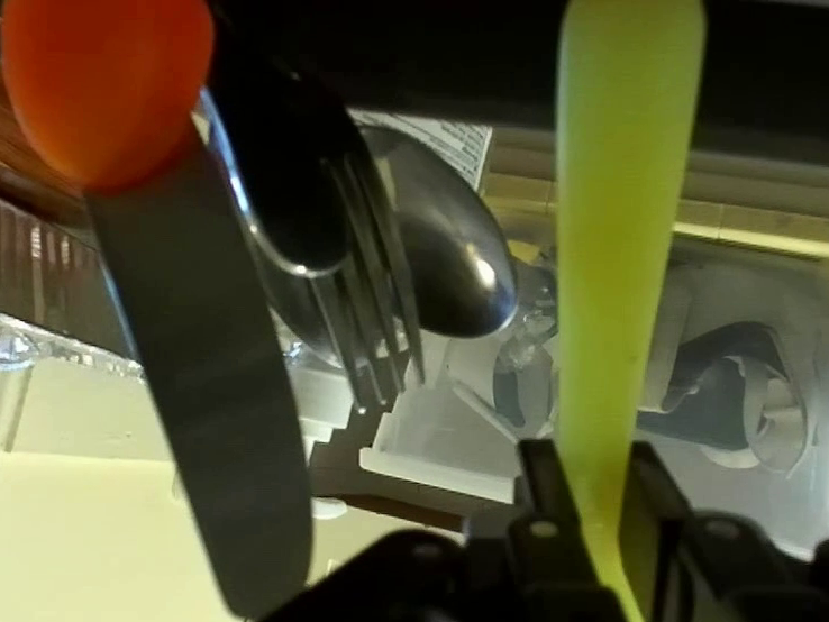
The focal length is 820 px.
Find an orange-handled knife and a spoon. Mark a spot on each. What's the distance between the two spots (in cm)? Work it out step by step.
Orange-handled knife: pixel (200, 371), depth ≈ 12.6 cm
Spoon: pixel (453, 240), depth ≈ 19.5 cm
Gap across the image ≈ 5.3 cm
Depth gap = 19.5 - 12.6 = 6.9 cm
Straight-line distance = √(gap across the image² + depth gap²) = √(5.3² + 6.9²) = 8.7 cm
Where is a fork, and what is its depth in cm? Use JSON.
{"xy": [369, 282], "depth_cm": 18.1}
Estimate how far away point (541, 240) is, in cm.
79.7
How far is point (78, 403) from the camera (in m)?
0.65
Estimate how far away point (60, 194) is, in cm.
38.5
